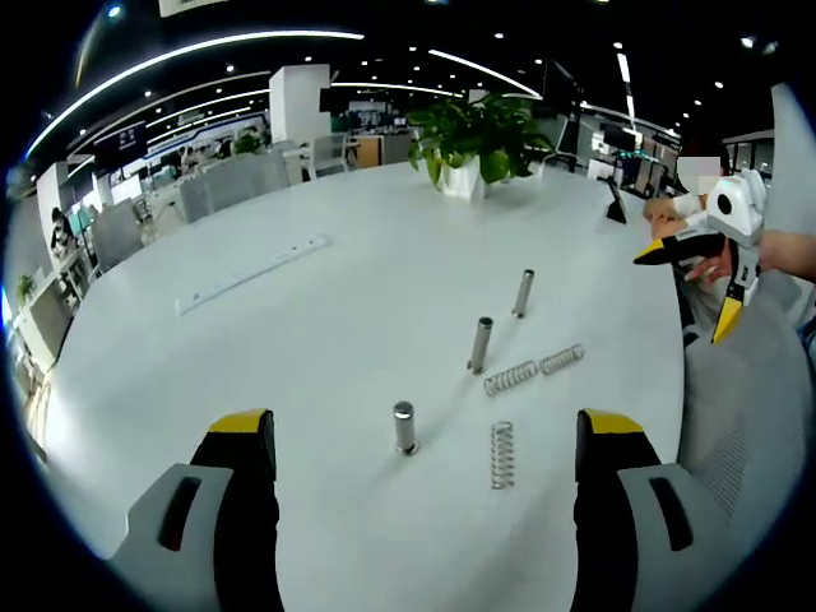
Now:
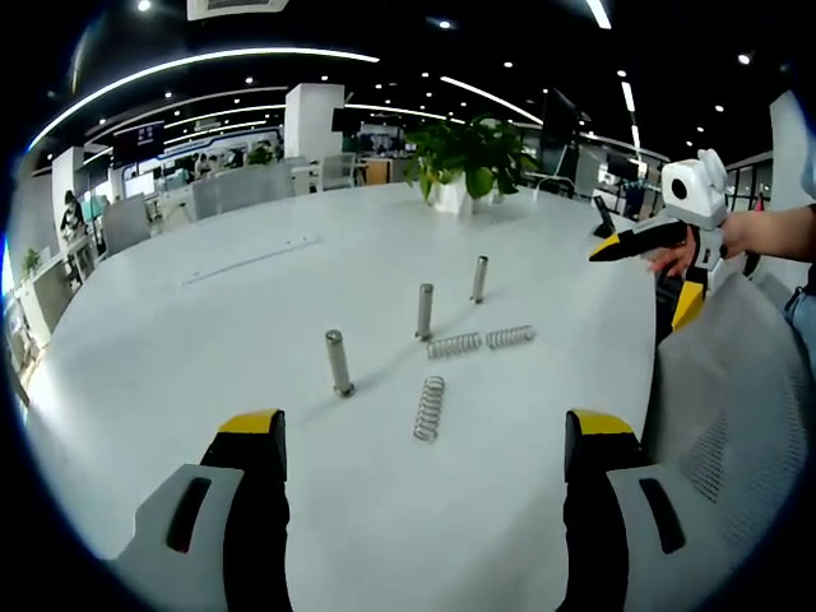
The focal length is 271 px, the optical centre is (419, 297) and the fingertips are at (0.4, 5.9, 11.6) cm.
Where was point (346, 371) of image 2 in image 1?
[413, 434]
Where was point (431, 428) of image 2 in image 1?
[506, 478]
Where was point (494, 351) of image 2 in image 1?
[547, 377]
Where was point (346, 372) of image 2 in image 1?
[412, 435]
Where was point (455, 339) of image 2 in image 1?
[511, 371]
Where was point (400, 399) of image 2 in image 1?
[469, 450]
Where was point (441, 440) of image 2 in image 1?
[517, 489]
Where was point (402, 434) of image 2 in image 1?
[478, 490]
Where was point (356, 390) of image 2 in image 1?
[419, 446]
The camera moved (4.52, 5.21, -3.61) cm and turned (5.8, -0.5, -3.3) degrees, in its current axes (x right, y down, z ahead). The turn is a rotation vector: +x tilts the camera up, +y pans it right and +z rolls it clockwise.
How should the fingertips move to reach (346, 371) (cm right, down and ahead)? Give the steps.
Same point in image 1: (413, 434)
Lens distortion: too large to triangulate
Depth by eye ≈ 18.7 cm
Right of the camera ≈ -5.3 cm
Down from the camera ≈ 5.4 cm
Offset = (right, down, depth) - fingertips = (-5.3, 5.4, 18.7) - (0.4, 5.9, 11.6) = (-5.7, -0.5, 7.1) cm
Between the fingers? no
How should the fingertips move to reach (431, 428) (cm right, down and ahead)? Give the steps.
Same point in image 1: (506, 478)
Lens distortion: too large to triangulate
Depth by eye ≈ 17.8 cm
Right of the camera ≈ 0.9 cm
Down from the camera ≈ 9.4 cm
Offset = (right, down, depth) - fingertips = (0.9, 9.4, 17.8) - (0.4, 5.9, 11.6) = (0.5, 3.5, 6.2) cm
Between the fingers? no
